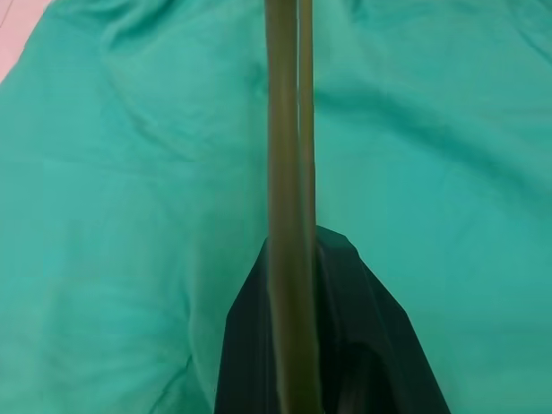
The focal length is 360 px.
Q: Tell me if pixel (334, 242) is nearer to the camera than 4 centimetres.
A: Nope.
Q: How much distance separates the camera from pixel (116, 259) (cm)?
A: 16.1
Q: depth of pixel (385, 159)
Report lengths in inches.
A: 6.7
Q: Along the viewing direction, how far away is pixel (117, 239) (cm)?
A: 16.4
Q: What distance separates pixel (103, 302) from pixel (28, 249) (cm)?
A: 5.0
